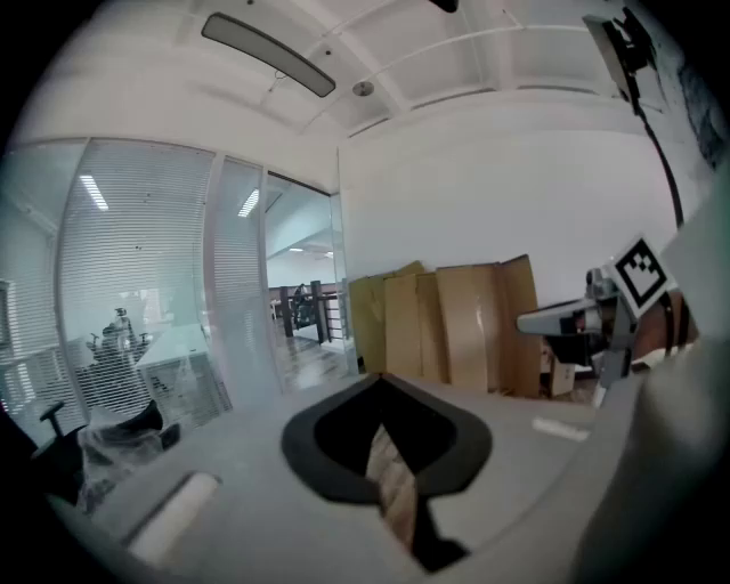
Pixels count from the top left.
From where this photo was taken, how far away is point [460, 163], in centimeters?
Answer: I'd estimate 137 cm.
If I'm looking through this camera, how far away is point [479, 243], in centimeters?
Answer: The depth is 134 cm.
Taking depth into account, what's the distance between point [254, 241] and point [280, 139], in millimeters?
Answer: It comes to 1147 mm.
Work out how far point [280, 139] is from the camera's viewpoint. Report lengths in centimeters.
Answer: Somewhere near 130 cm.
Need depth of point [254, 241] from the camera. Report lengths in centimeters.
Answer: About 122 cm.
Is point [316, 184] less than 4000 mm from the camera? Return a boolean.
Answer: true
